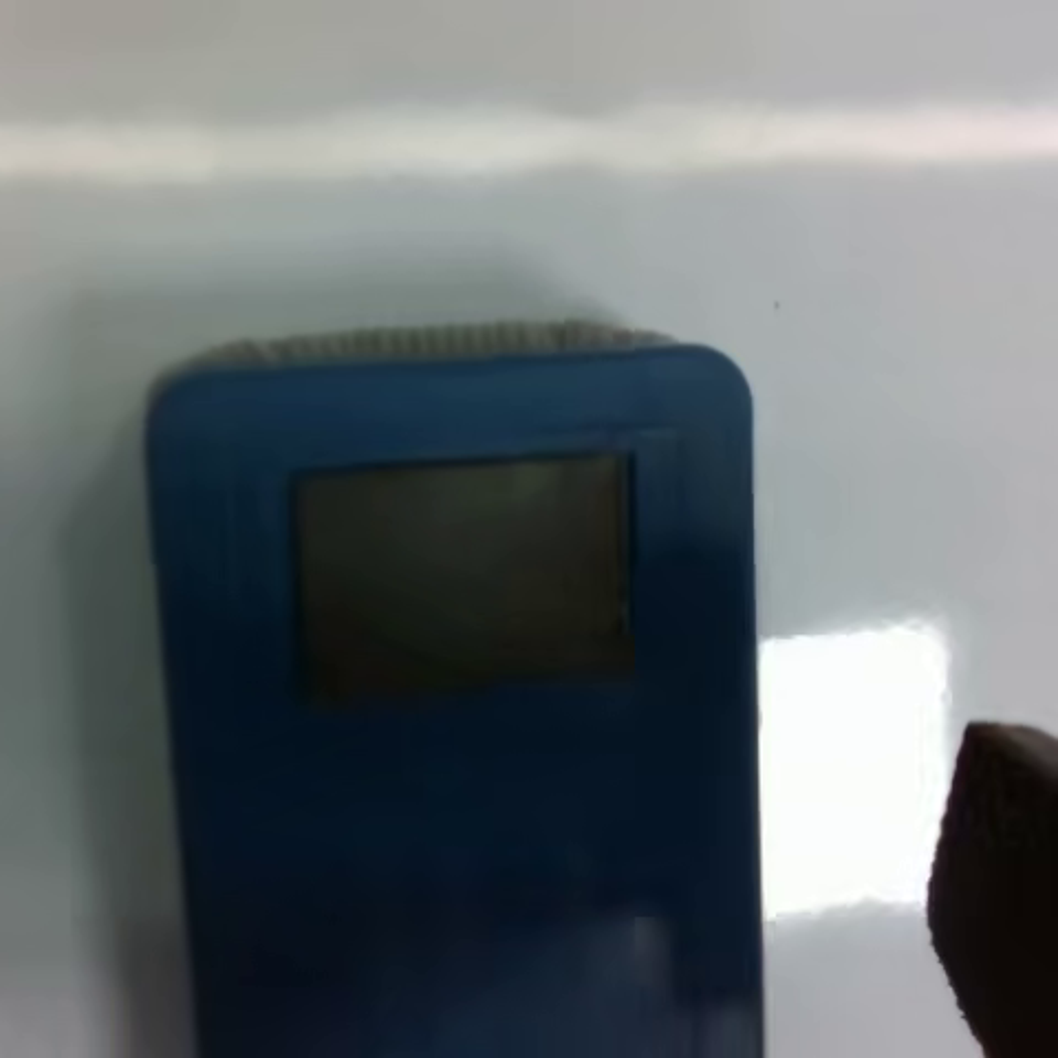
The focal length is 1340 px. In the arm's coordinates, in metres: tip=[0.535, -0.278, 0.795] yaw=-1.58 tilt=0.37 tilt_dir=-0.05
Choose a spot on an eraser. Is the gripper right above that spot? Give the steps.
Eraser: at (452, 706)
Where the gripper would land: (383, 858)
Gap right in the picture ≈ 0.006 m
Gap up in the picture ≈ 0.014 m
Picture right, in the arm's axes = (cos(yaw), sin(yaw)) = (cos(-1.58), sin(-1.58)) = (-0.009, -1.000)
Picture up, in the arm's axes = (-sin(yaw), cos(yaw)) = (1.000, -0.009)
Move = gap right × picture right + gap up × picture up = 0.006 × (-0.009, -1.000) + 0.014 × (1.000, -0.009) = (0.014, -0.006) m
Goal = tip + move = (0.535, -0.278) + (0.014, -0.006) = (0.549, -0.284) m
Length of the move = √(0.014² + (-0.006)²) = 0.015 m
Lined up (within 0.02 m)? 0.015 < 0.02, so yes
